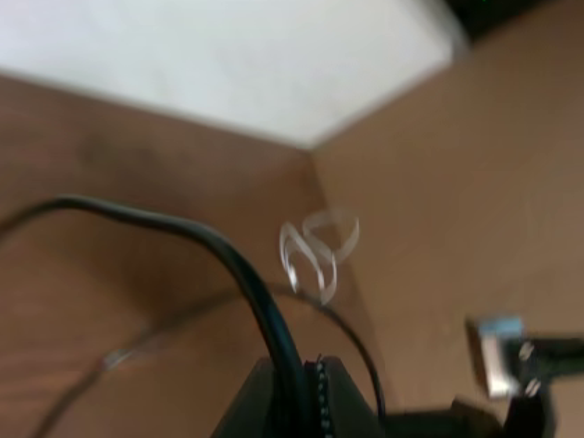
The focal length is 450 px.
Of the pair pixel column 512, row 66 and pixel column 84, row 321, the one farther out is pixel column 512, row 66.
In camera coordinates, pixel column 381, row 21 has a depth of 65 cm.
The Euclidean distance from pixel column 84, row 321 to pixel column 302, row 91 measures 50 cm.
In this photo, of pixel column 245, row 276 and pixel column 302, row 91, the more distant one is pixel column 302, row 91.
